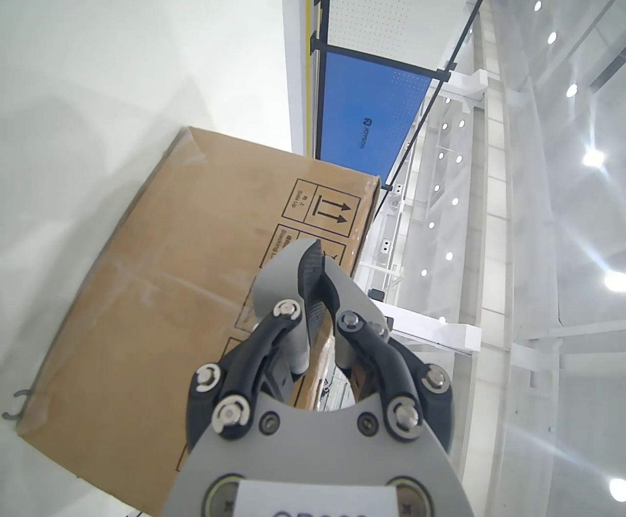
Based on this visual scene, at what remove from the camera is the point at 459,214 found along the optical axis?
229.11 inches

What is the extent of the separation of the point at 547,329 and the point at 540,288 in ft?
2.532

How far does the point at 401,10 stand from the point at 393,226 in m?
5.138

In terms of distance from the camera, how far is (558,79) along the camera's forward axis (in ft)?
13.338

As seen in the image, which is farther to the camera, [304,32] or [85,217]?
[304,32]

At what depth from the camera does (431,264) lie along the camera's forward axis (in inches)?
248.85

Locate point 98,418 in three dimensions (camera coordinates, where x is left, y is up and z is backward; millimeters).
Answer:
(120, -86, -117)

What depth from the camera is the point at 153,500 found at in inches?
4.17

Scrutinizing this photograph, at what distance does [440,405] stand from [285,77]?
403 mm

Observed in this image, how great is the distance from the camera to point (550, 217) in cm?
420.1

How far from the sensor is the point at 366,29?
1680mm

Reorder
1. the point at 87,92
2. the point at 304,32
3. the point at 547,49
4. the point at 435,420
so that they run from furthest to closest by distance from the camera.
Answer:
1. the point at 547,49
2. the point at 304,32
3. the point at 87,92
4. the point at 435,420

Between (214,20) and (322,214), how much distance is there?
0.183 m

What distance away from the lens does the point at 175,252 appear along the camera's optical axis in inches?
5.80

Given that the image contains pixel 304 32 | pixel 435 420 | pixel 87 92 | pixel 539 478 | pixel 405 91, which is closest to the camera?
pixel 435 420

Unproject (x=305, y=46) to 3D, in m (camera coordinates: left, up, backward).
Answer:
(0.111, 1.661, -1.749)

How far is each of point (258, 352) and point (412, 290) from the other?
6.739m

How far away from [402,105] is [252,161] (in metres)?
2.502

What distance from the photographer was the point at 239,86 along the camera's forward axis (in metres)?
0.234

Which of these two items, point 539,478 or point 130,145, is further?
point 539,478

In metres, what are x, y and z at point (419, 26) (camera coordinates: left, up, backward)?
(-0.724, 1.679, -1.565)

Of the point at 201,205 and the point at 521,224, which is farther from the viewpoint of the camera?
the point at 521,224

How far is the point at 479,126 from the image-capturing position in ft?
19.066
